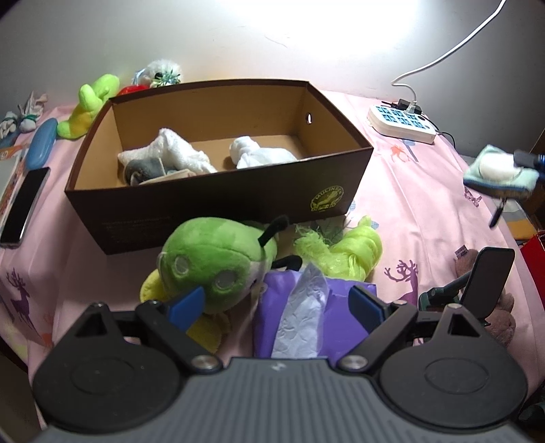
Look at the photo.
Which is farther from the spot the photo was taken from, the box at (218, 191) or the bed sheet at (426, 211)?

the bed sheet

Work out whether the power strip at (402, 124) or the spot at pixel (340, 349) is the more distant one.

the power strip at (402, 124)

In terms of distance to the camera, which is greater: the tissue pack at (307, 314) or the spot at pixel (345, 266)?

the spot at pixel (345, 266)

